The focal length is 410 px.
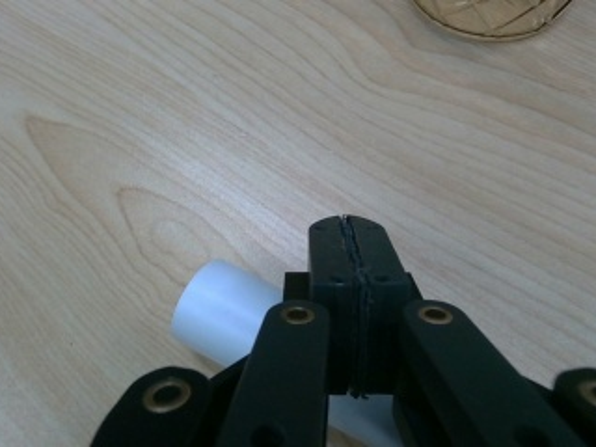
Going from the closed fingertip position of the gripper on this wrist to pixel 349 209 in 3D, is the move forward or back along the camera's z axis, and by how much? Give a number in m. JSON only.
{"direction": "forward", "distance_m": 0.024}

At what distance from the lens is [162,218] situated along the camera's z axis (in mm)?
142

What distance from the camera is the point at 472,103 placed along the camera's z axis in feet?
0.488

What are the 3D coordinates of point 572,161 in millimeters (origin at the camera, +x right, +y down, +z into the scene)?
(95, -22, 136)

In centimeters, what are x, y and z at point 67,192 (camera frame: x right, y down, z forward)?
(-8.4, -1.1, 14.9)

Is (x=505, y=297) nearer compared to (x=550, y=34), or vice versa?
(x=505, y=297)

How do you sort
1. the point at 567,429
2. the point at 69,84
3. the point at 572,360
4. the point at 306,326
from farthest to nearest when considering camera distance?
the point at 69,84 → the point at 572,360 → the point at 306,326 → the point at 567,429

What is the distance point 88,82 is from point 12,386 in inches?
4.61

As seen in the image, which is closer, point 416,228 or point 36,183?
point 416,228

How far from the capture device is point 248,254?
134 millimetres

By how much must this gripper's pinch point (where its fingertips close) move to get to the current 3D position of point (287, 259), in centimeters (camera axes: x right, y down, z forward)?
(-1.5, 0.5, 2.0)

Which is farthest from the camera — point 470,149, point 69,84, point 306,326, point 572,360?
point 69,84

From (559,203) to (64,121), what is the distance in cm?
18.5

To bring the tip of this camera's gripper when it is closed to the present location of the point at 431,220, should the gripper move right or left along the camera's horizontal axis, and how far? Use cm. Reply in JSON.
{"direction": "right", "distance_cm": 3.2}

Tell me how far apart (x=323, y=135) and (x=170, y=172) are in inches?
2.26

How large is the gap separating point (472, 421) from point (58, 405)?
0.120 metres

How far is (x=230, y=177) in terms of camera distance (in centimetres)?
14.6

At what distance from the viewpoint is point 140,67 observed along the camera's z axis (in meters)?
0.170

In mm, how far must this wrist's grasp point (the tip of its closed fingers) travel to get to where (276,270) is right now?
28

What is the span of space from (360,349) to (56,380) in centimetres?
9.9

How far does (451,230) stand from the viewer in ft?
0.428

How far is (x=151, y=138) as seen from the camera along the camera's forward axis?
0.155 meters

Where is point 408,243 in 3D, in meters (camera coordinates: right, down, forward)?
(0.036, 0.006, 0.130)

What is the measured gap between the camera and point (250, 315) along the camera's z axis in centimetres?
9.1

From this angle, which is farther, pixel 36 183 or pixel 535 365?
pixel 36 183

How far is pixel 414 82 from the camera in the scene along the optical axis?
0.508 feet

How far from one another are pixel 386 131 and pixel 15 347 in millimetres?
142
